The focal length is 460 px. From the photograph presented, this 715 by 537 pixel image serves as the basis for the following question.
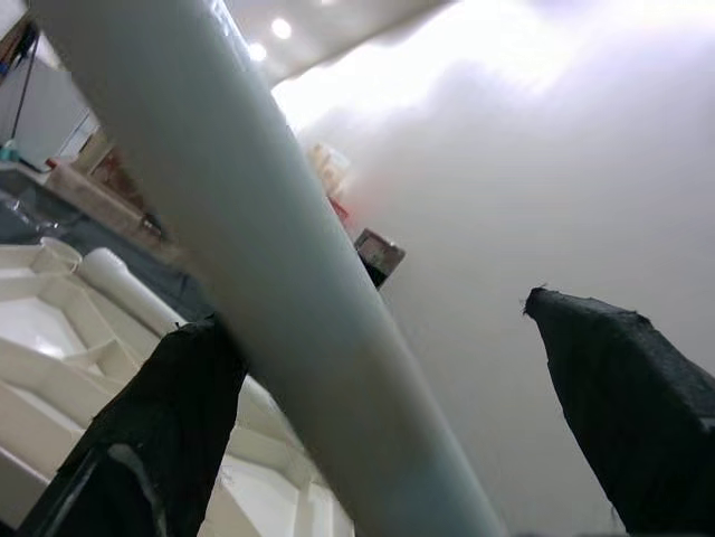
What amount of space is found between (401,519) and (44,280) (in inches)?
24.05

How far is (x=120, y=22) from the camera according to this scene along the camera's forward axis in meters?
0.067

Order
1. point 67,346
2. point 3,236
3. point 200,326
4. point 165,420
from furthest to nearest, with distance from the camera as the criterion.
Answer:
point 3,236
point 67,346
point 200,326
point 165,420

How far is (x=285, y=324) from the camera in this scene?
0.251 ft

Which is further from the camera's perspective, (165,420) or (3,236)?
(3,236)

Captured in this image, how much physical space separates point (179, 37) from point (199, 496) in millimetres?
72

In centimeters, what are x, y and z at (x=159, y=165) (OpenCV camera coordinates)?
(-3.2, -1.6, 7.1)

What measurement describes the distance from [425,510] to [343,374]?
0.031 meters

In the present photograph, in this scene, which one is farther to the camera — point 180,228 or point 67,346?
point 67,346

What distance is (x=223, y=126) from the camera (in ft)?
0.226

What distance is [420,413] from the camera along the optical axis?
0.084 metres

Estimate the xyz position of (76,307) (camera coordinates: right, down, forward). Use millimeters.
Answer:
(-347, 47, 551)

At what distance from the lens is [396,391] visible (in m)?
0.082

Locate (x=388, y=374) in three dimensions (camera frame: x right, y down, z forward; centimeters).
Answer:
(0.5, 1.9, 8.1)

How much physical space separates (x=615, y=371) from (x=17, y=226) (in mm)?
833

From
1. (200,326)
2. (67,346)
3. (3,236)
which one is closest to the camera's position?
(200,326)

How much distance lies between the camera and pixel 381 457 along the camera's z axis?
0.269ft

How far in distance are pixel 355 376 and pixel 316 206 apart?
0.099 ft

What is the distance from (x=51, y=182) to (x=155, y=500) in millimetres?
1364

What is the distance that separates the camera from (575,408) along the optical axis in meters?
0.083

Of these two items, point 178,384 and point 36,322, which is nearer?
point 178,384

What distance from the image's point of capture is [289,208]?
7.3 centimetres

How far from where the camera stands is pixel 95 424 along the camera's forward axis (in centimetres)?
6.3
